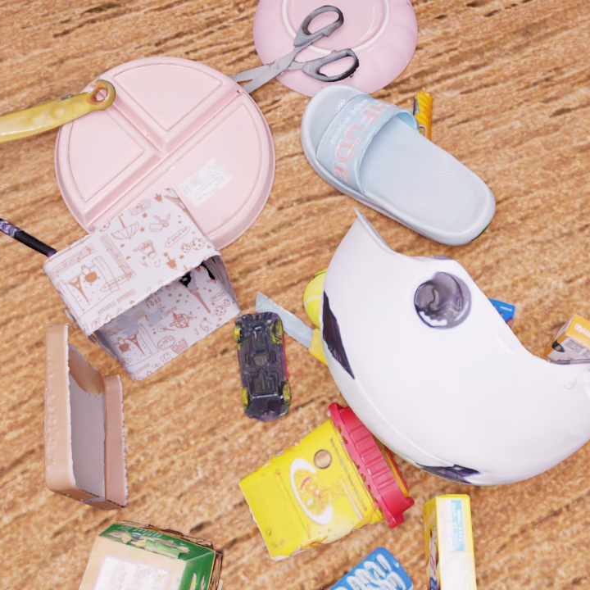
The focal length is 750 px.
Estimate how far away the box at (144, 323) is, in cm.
66.4
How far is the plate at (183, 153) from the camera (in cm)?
78.8
